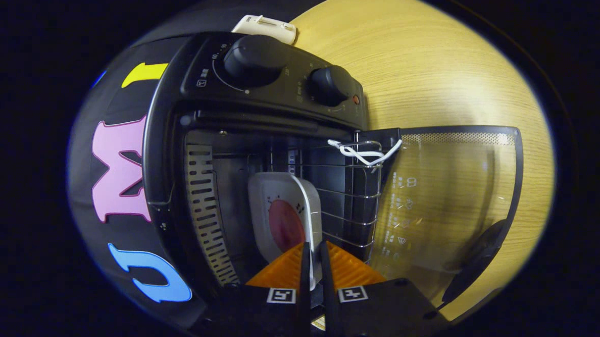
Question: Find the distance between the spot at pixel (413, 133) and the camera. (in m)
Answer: 0.137 m

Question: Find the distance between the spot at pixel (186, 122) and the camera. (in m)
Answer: 0.071 m

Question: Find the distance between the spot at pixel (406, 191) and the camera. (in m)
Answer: 0.146 m

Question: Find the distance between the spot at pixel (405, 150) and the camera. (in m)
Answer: 0.145 m

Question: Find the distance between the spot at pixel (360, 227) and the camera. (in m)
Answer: 0.137 m

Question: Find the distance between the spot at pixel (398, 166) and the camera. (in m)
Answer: 0.152 m

